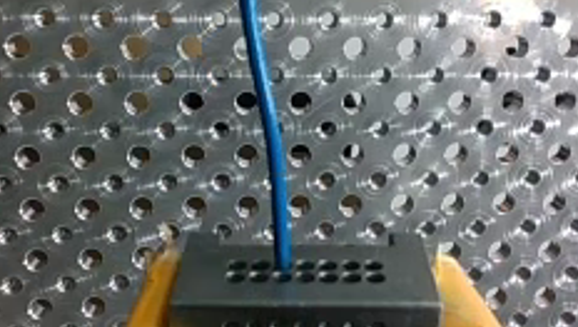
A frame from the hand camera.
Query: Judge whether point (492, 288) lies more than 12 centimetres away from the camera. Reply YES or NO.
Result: YES.
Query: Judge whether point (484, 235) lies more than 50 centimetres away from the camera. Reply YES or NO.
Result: NO.
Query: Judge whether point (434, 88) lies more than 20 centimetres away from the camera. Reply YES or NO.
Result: YES.
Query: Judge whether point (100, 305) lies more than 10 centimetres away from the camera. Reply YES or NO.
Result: YES.
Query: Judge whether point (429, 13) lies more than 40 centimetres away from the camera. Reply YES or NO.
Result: NO.
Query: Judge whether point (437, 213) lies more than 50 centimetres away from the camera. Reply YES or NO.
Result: NO.
